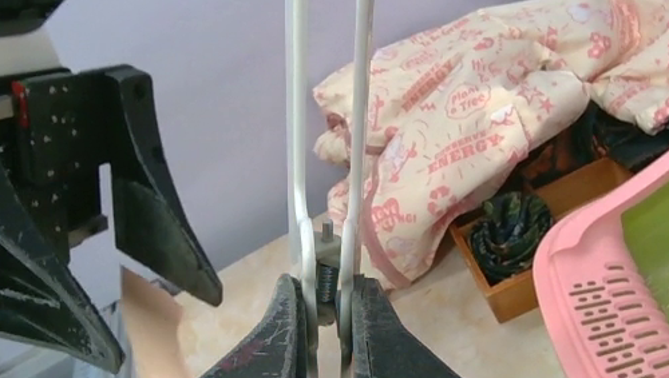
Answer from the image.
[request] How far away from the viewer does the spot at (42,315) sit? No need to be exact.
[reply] 25 centimeters
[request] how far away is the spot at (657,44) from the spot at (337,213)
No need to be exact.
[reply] 37 centimeters
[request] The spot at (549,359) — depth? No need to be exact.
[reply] 48 centimeters
